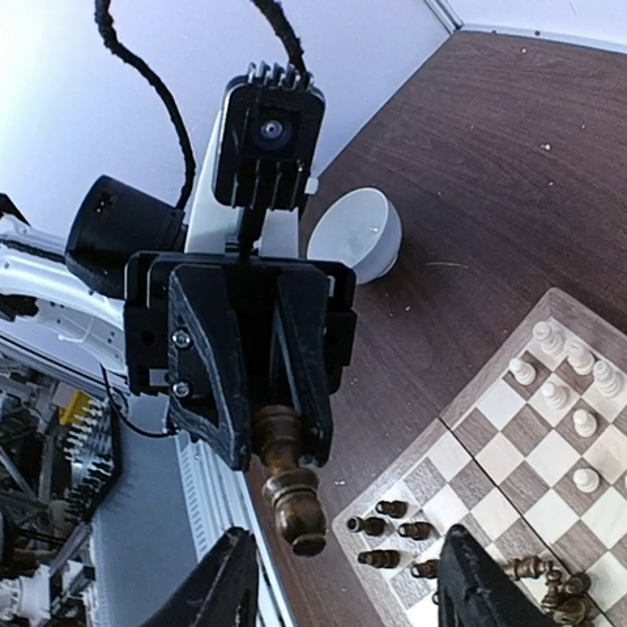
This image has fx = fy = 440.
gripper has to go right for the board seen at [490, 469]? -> Yes.
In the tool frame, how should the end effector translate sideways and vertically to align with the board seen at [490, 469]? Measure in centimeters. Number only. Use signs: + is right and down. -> (11.0, 14.2)
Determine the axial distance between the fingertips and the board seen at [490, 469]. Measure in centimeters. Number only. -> 16.6
